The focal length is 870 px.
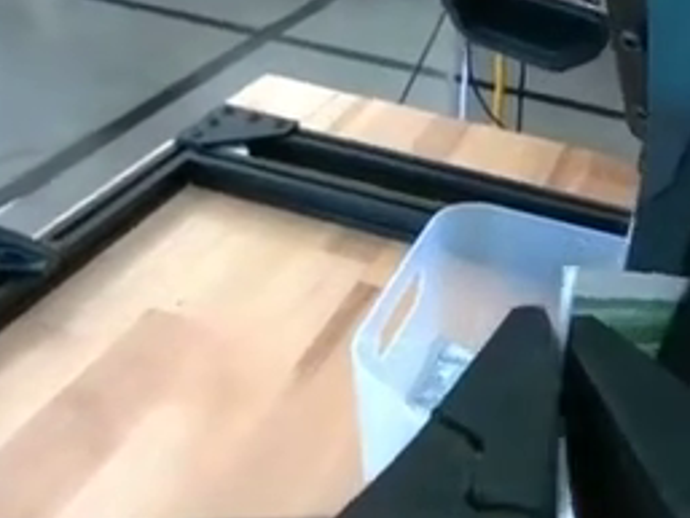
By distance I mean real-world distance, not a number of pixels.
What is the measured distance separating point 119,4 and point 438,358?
3.068 m

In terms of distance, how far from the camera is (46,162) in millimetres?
2304

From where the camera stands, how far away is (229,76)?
277.0 centimetres

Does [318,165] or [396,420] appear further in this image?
[318,165]

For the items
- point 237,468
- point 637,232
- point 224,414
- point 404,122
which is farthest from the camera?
point 404,122

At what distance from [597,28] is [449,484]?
0.529 ft

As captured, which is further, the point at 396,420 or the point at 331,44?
the point at 331,44

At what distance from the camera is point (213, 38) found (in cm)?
300.8

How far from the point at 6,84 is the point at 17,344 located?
239.8 centimetres

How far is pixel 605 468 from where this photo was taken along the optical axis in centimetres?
8.0

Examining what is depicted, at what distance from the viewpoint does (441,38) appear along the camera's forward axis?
3070mm

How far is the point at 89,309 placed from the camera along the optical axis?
476 millimetres

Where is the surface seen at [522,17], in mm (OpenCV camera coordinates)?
(43, -59, 206)

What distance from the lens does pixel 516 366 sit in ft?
0.289

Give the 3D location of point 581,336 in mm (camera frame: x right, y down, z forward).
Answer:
(27, 9, 95)

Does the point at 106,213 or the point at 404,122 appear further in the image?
the point at 404,122

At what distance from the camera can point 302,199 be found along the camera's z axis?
0.554 metres

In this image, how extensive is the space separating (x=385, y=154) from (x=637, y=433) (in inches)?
20.81

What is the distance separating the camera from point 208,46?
9.654 feet

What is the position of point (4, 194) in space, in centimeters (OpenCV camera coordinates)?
(-78.5, -15.7, 218.2)

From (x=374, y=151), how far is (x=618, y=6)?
1.454 ft

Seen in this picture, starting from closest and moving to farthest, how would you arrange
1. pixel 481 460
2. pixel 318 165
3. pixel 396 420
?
pixel 481 460
pixel 396 420
pixel 318 165
